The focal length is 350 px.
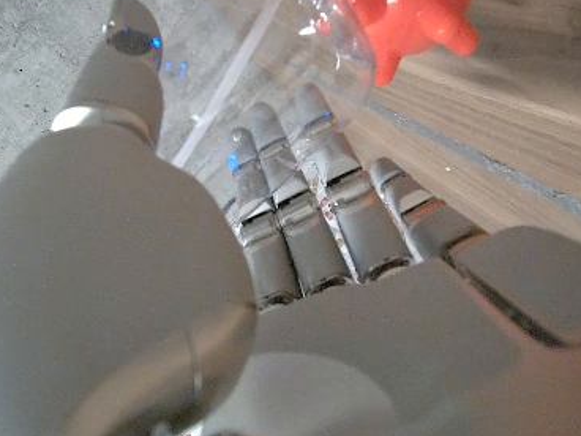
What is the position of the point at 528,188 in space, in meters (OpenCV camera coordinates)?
(0.162, -0.019, 0.256)

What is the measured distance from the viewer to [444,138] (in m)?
0.300

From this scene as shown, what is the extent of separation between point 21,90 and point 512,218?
79.7 centimetres

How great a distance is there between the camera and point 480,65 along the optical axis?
19.6cm

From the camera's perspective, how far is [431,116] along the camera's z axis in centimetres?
28.7

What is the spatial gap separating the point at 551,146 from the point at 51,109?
0.788 metres

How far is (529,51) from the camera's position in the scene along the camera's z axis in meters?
0.163

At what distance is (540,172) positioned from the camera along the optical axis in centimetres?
23.0

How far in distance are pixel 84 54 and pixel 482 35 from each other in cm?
70.9

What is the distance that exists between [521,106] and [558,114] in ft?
0.062

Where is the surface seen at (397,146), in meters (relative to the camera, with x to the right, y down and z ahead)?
(0.120, -0.076, 0.411)

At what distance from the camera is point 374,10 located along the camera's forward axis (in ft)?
0.412

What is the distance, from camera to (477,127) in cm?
24.5

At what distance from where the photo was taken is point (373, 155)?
0.537 metres

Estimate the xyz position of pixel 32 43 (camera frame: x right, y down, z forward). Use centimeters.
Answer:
(-47.5, -29.5, 59.5)

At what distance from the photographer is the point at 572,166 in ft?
0.664
